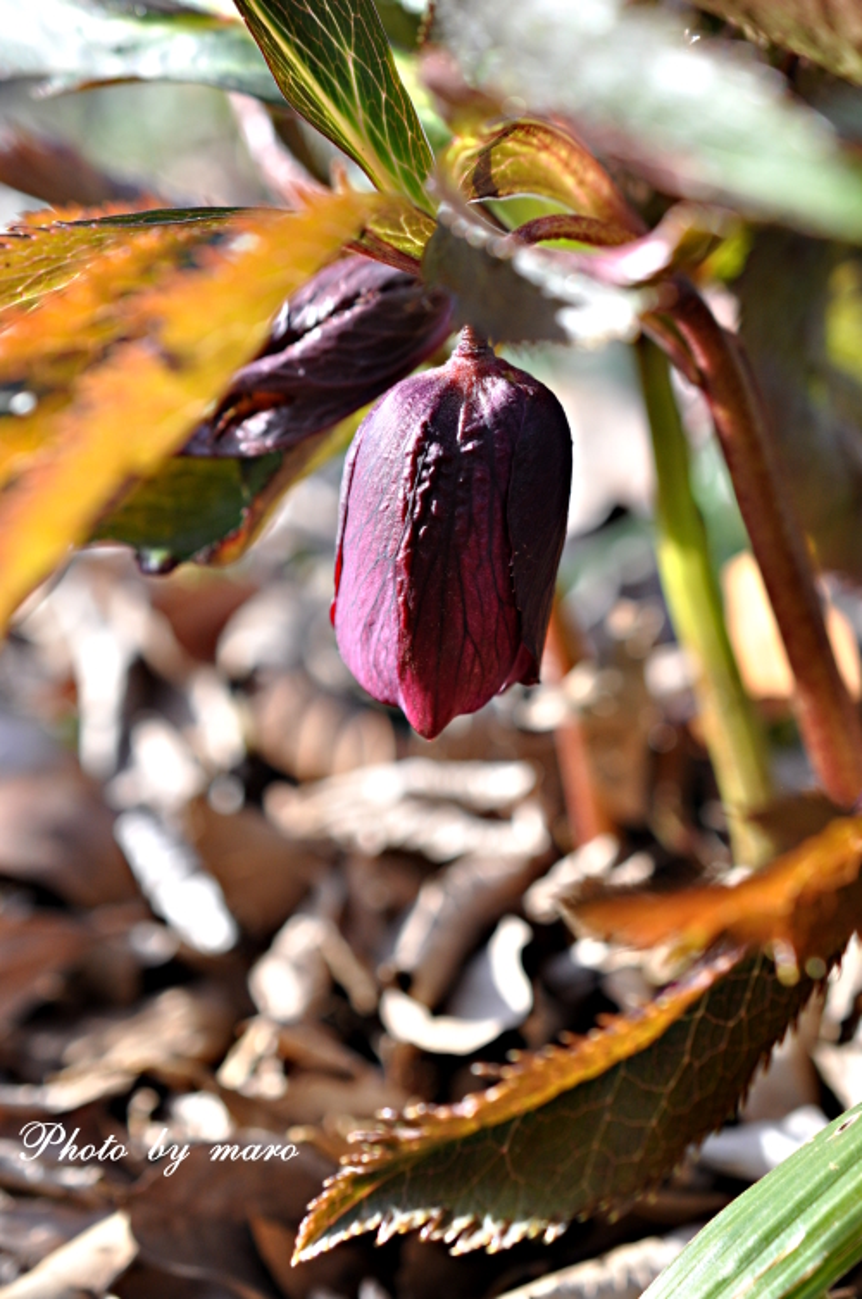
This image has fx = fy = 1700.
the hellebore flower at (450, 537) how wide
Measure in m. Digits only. 0.021
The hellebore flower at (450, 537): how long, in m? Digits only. 0.037
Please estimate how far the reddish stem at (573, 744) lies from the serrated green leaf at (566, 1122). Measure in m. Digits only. 0.087
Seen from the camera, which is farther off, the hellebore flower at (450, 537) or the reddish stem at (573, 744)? reddish stem
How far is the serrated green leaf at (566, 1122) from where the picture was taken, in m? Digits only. 0.172
